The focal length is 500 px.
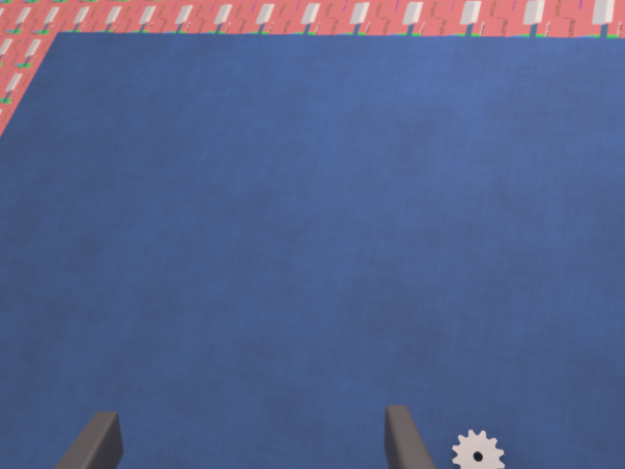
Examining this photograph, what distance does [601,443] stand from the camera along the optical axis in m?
0.36

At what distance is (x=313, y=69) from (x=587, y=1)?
1.04 meters

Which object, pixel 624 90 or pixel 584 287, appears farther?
pixel 624 90

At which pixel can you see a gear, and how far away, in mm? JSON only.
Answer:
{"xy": [478, 466], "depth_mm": 360}

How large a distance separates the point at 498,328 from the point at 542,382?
0.05 meters

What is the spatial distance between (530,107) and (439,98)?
3.42 inches

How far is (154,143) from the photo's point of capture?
1.981 ft

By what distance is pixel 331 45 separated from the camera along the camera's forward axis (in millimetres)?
578

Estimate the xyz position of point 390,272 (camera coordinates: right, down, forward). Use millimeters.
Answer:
(71, 35, 453)

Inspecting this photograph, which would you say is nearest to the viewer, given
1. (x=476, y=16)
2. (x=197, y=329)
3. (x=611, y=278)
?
(x=611, y=278)

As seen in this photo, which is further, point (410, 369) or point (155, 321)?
point (155, 321)

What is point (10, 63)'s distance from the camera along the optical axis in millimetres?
1896

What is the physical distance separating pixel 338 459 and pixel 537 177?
299mm

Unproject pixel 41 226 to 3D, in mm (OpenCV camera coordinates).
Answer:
(-332, -9, 608)

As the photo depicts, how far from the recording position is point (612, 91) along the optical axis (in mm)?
454

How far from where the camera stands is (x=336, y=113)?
539 millimetres

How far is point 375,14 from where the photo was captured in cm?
143.8

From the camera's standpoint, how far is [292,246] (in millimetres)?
494
